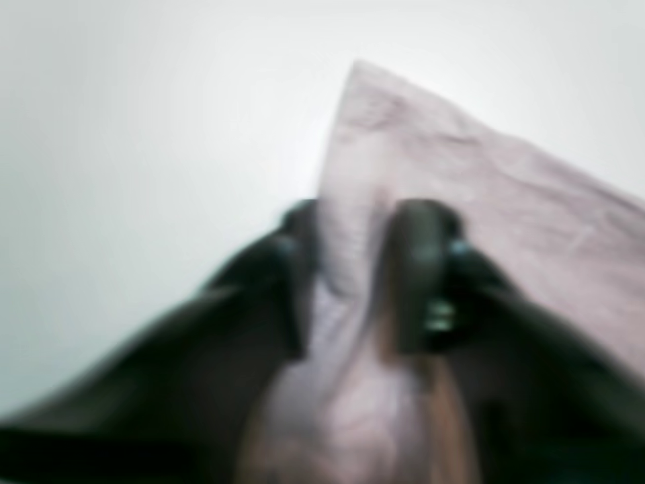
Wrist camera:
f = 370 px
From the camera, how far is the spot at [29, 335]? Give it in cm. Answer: approximately 14.0 cm
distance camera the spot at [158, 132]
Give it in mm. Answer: approximately 149 mm
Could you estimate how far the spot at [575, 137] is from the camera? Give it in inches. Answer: approximately 5.0 in
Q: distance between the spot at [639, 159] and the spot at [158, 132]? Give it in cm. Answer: approximately 18.1 cm
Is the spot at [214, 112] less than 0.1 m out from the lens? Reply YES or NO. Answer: NO
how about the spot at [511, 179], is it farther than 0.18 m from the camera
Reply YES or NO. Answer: NO
